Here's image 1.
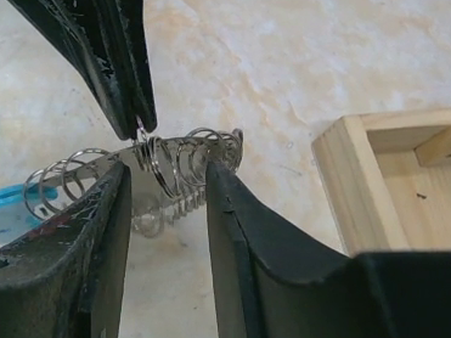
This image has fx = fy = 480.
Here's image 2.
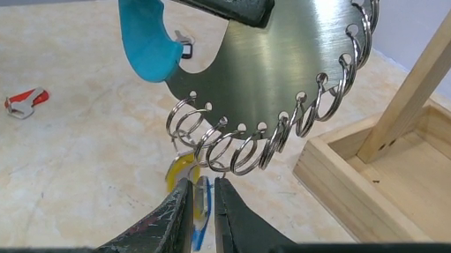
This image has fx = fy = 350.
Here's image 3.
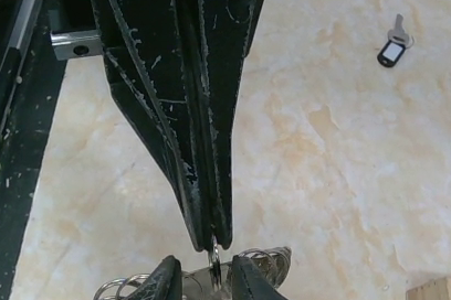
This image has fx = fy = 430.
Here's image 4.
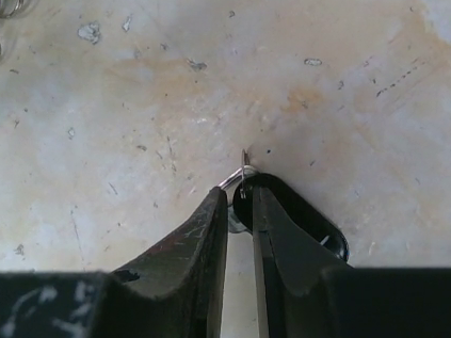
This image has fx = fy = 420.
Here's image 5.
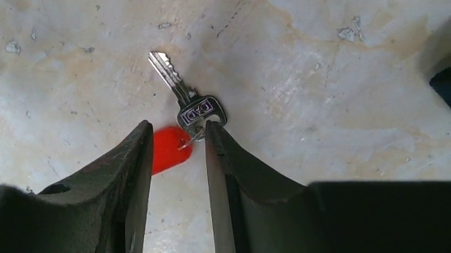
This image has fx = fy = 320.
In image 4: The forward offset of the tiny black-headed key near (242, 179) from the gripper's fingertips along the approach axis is 0.009 m.
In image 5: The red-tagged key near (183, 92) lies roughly 0.022 m from the fingertips.
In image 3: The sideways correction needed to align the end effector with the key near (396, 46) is 0.204 m to the right.
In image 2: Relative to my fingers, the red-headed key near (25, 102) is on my left.
